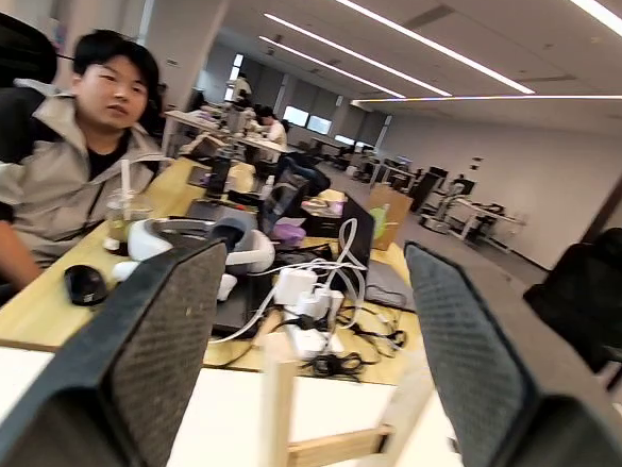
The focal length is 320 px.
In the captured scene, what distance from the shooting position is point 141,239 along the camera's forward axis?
662 mm

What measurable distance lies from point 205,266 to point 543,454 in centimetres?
7.7

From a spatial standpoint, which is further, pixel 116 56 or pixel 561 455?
pixel 116 56

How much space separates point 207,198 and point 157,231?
0.59m

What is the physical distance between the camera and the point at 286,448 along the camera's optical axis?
26.9cm

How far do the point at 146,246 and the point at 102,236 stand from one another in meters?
0.26

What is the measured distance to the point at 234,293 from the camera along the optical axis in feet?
2.36

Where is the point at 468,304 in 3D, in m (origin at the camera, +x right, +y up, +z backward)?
(0.032, -0.014, -0.064)

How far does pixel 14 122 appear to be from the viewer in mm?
803

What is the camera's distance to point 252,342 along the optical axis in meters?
0.62

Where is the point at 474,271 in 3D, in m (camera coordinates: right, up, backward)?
(0.035, -0.008, -0.069)

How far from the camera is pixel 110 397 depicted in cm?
5.2

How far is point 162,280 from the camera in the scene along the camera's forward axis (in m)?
0.07

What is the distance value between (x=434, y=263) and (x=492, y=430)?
0.04 m

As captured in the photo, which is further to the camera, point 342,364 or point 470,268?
point 342,364

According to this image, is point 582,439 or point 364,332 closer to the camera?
point 582,439

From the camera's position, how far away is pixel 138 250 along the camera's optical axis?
644 mm

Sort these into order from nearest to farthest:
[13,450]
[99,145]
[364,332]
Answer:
[13,450], [364,332], [99,145]

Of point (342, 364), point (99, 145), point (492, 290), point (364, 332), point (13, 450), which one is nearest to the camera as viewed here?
point (13, 450)

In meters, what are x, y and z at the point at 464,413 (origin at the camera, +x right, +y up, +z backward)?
(0.031, -0.036, -0.064)

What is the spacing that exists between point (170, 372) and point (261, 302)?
2.186ft

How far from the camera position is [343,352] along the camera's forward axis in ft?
2.24

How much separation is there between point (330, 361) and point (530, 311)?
59.8 cm
